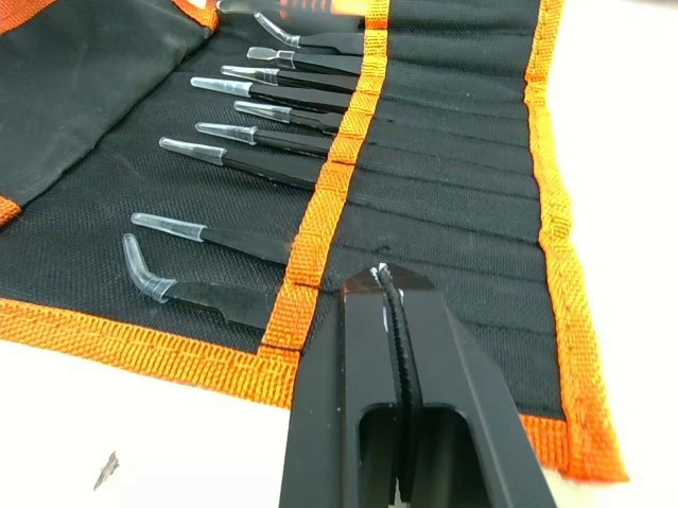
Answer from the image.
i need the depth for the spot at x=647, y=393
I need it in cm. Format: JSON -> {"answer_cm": 8.9}
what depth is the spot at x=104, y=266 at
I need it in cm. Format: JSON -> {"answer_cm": 11.3}
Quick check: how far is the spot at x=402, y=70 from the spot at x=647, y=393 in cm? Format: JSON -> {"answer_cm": 13.8}
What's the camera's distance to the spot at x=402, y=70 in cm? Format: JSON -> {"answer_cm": 16.9}
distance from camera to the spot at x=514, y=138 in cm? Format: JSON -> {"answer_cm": 14.7}
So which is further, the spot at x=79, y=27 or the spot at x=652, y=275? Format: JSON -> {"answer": "spot at x=79, y=27"}
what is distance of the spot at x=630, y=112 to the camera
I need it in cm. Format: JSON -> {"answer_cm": 15.8}
